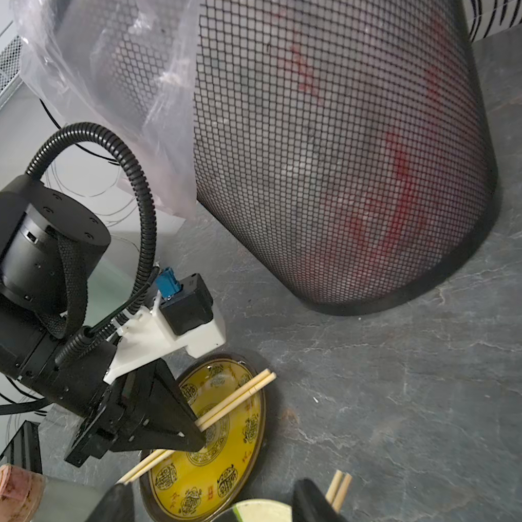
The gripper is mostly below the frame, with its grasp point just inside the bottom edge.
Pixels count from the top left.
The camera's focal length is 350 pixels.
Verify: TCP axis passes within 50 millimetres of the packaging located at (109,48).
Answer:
no
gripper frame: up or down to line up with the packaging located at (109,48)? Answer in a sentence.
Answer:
In the gripper's own frame, the vertical direction toward the packaging located at (109,48) is up.
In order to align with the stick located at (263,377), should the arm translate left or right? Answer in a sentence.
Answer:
To reach the stick located at (263,377), the hand has to go right.
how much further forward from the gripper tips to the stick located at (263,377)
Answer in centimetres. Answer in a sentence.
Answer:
The forward offset of the stick located at (263,377) from the gripper's fingertips along the tool axis is 16.4 centimetres.
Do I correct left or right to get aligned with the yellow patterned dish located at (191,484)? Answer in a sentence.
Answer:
With the gripper as reference, the yellow patterned dish located at (191,484) sits to the left.
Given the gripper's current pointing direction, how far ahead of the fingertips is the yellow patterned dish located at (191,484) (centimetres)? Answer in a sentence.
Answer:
In the pointing direction, the distance still to close between the jaws and the yellow patterned dish located at (191,484) is 13.7 centimetres.
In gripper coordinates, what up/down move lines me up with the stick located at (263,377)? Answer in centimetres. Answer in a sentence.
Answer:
The up/down offset of the stick located at (263,377) from the tool axis, in the gripper's own frame, is 9.1 centimetres down.
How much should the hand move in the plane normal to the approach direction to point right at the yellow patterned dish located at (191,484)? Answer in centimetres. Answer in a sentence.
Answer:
The sideways and vertical offset from the gripper's axis to the yellow patterned dish located at (191,484) is 1.8 centimetres to the left and 17.8 centimetres down.
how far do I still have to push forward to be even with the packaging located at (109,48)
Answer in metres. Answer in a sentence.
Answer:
The forward offset of the packaging located at (109,48) from the gripper's fingertips along the tool axis is 0.125 metres.
